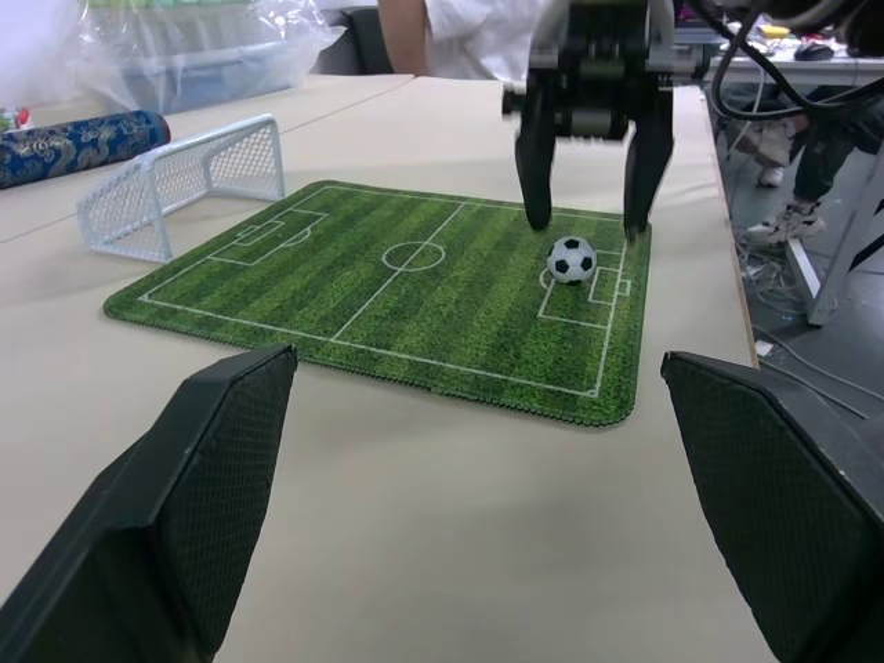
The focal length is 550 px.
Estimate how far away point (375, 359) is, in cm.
21.0
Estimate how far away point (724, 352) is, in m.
0.21
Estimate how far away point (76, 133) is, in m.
0.42
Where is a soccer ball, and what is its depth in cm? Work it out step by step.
Position in the image: (572, 261)
Endpoints: (547, 260), (596, 260)
Span in pixels = 596 - 547 = 49 px
Actual span: about 2.3 cm
Distance = focal length * actual span / span in pixels = 550 * 2.3 / 49 = 25.8 cm
